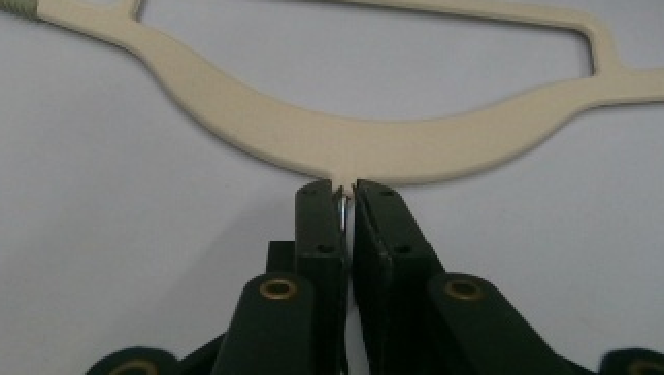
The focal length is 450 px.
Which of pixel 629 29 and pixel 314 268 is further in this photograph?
pixel 629 29

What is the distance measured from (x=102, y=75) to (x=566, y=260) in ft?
0.446

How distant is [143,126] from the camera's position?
0.121m

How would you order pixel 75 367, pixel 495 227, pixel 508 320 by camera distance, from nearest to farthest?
pixel 508 320
pixel 75 367
pixel 495 227

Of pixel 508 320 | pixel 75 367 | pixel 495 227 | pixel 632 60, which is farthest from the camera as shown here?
pixel 632 60

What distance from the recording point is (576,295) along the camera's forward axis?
0.109 m

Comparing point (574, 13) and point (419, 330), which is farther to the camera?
point (574, 13)

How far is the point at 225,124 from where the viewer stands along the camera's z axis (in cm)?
11.8

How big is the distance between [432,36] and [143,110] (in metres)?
0.091

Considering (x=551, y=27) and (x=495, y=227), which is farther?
(x=551, y=27)

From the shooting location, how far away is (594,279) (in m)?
0.113

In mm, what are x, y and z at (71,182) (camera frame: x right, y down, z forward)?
(-68, -1, 111)

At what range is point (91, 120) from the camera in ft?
0.394

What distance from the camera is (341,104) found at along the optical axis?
0.424ft

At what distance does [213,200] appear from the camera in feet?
0.370

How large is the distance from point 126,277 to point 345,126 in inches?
2.50

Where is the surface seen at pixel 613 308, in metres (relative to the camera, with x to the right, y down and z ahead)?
(0.066, 0.028, 0.109)

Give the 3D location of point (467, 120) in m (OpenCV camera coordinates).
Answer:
(0.038, -0.019, 0.129)

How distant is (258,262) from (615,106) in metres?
0.113

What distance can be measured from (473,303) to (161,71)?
10.5cm

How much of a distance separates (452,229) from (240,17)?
0.305ft

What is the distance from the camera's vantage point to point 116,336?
0.316 ft

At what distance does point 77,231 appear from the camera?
10.6cm
